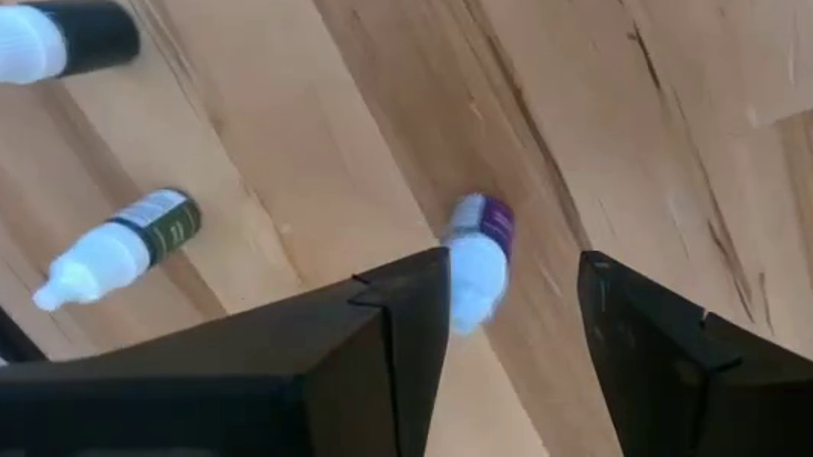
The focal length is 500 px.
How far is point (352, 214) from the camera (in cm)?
15.7
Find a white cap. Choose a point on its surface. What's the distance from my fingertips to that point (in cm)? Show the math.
Where the fingertips would meet: pixel (522, 267), depth ≈ 10.9 cm
White cap: pixel (22, 48), depth ≈ 11.6 cm
Ahead = object depth - fingertip depth = 11.6 - 10.9 = 0.7 cm
Right of the fingertips ≈ -11.8 cm
Down from the fingertips ≈ -5.1 cm
Total distance = √(ahead² + right² + down²) = √(0.7² + (-11.8)² + (-5.1)²) = 12.9 cm
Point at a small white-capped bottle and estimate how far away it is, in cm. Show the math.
Pixel: (126, 245)
Edge pixels: (98, 227), (133, 280)
Span in pixels = √((133 - 98)² + (280 - 227)²) = 64 px
Physical span ≈ 1.8 cm
Distance from the camera = focal length · physical span / span in pixels = 500 · 1.8 / 64 = 14.1 cm
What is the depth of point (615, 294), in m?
0.084
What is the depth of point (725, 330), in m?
0.068
